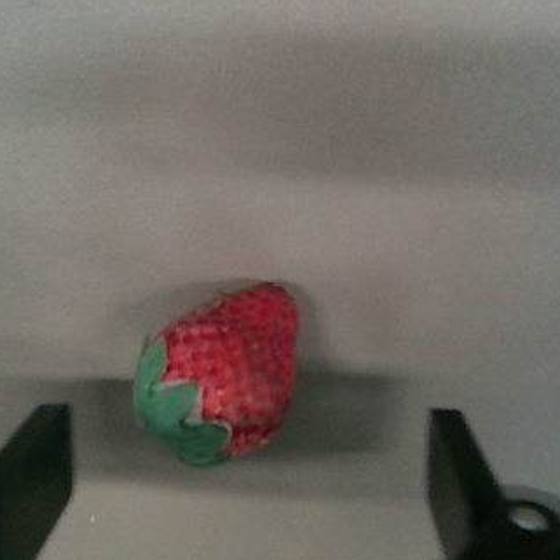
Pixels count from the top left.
How far is the strawberry from my fingertips? Answer in a sentence.

That's about 3.8 centimeters.

